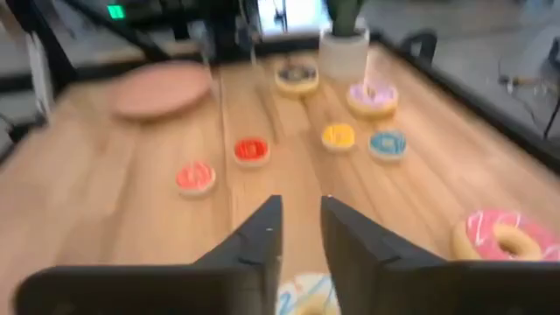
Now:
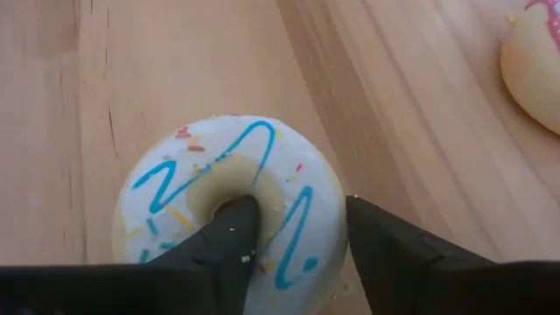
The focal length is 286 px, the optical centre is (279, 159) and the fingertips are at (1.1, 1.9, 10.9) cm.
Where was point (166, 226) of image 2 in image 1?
out of view
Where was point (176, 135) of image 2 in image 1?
[291, 282]
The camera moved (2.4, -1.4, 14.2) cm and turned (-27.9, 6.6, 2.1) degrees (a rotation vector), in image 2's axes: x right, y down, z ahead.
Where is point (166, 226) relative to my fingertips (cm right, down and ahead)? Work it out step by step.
Same point in image 1: out of view, so can't triangulate
Depth ≈ 9.5 cm
Right of the camera = (x - centre x) × depth / focal length = (166 - 279) × 9.5 / 286 = -3.8 cm
Down from the camera = (y - centre y) × depth / focal length = (226 - 159) × 9.5 / 286 = 2.2 cm
From the fingertips = (right, down, depth) - fingertips = (-3.8, 2.2, 9.5) - (1.1, 1.9, 10.9) = (-4.9, 0.3, -1.4) cm
Between the fingers? maybe
